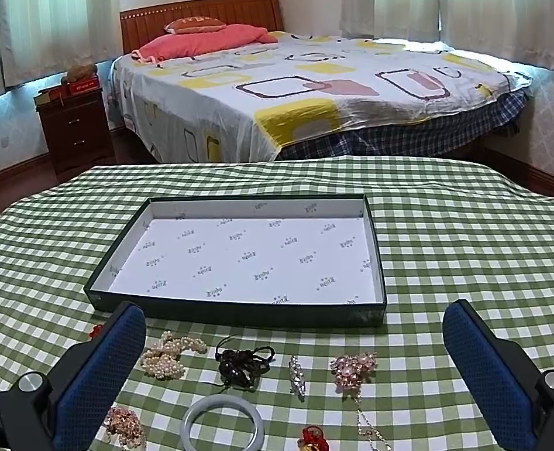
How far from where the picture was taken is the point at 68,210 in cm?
60.4

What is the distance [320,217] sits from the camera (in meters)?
0.52

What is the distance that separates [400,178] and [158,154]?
3.962ft

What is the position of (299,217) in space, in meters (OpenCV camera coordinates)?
(0.032, -0.011, 0.521)

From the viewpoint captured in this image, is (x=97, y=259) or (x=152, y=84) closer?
(x=97, y=259)

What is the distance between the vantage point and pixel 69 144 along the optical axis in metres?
2.02

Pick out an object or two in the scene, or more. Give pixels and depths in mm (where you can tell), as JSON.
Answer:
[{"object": "pink brooch necklace", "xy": [354, 368]}, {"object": "bangle", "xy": [223, 433]}, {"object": "silver brooch", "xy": [296, 374], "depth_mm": 300}, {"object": "dark green box", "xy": [237, 311], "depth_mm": 349}]

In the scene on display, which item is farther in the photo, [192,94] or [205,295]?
[192,94]

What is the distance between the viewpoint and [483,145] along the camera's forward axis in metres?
1.67

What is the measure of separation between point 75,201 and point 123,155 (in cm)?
171.4

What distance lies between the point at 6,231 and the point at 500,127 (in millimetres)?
1748

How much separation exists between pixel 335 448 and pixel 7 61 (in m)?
2.66

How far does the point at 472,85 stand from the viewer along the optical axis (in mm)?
1182

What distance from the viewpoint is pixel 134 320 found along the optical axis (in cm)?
10.3

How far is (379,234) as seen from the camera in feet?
1.56

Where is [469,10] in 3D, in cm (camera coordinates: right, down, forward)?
(94.4, -105.4, 136.4)

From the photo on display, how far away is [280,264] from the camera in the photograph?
44.0 cm

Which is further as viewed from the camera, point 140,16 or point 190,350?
point 140,16
